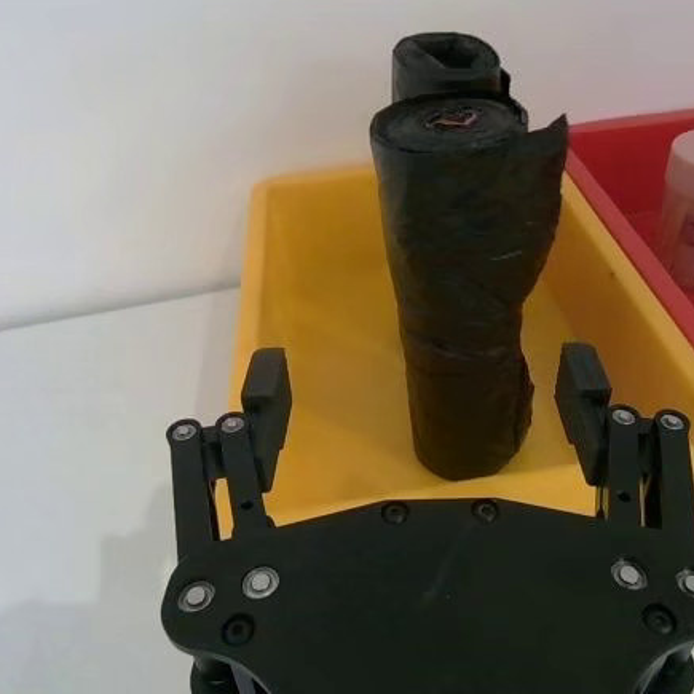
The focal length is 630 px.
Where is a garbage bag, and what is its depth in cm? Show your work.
Position in the image: (433, 63)
Edges: (393, 68), (499, 62)
Apparent size = √((499 − 393)² + (68 − 62)²) = 106 px
Real size ≈ 4.2 cm
Distance = focal length × real size ÷ apparent size = 630 × 4.2 ÷ 106 = 25.0 cm
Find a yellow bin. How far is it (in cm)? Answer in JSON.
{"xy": [316, 291], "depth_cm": 38.9}
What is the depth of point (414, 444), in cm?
29.9
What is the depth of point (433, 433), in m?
0.270
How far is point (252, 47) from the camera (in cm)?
32.6
